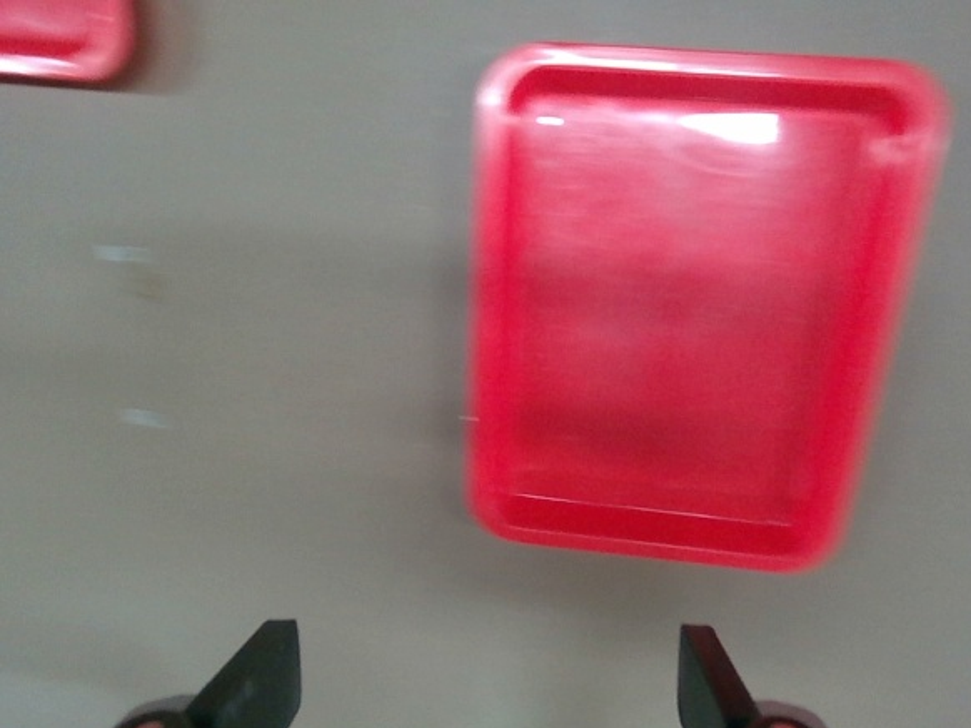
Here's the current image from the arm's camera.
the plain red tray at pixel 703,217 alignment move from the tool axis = 120 mm to the right, then 150 mm up.
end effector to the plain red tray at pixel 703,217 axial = 272 mm.
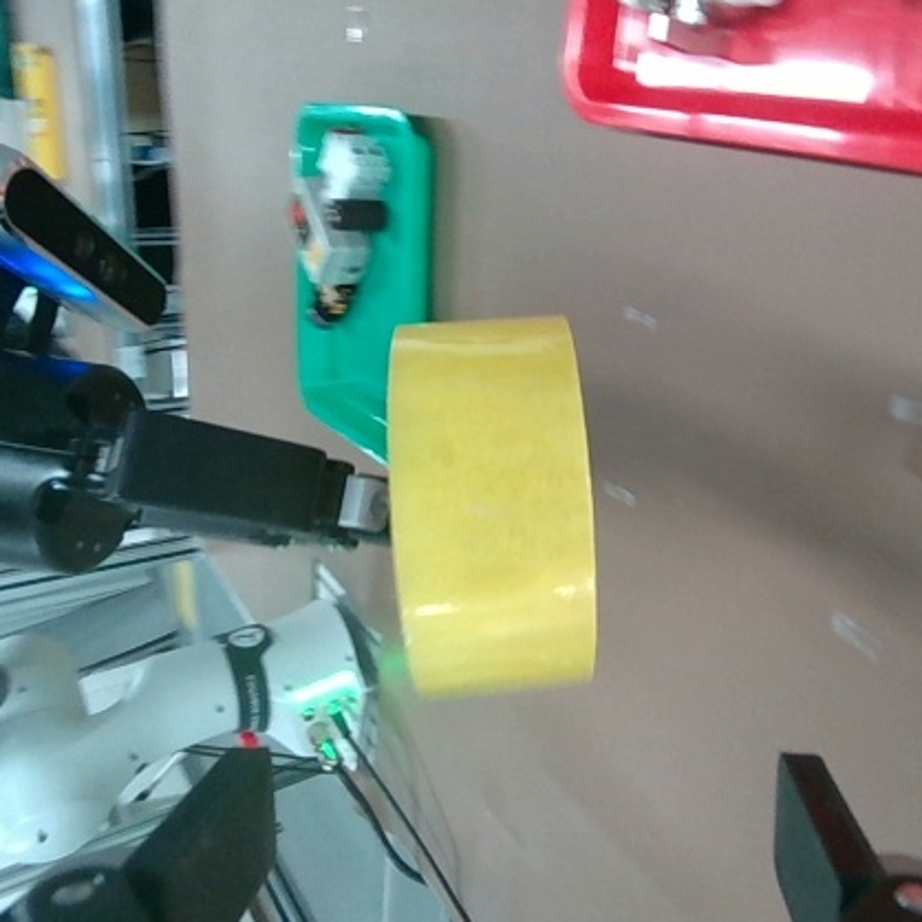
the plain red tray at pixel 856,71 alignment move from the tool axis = 146 mm to the right, then 221 mm up.
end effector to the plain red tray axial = 283 mm.
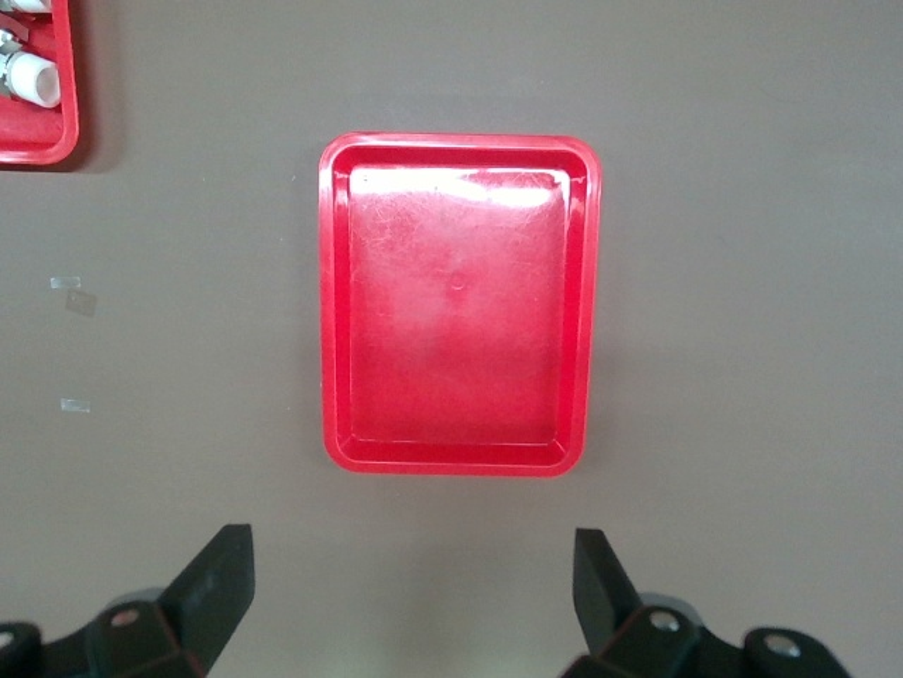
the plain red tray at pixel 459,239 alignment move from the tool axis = 19 mm to the right, then 116 mm up.
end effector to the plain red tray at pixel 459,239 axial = 397 mm.
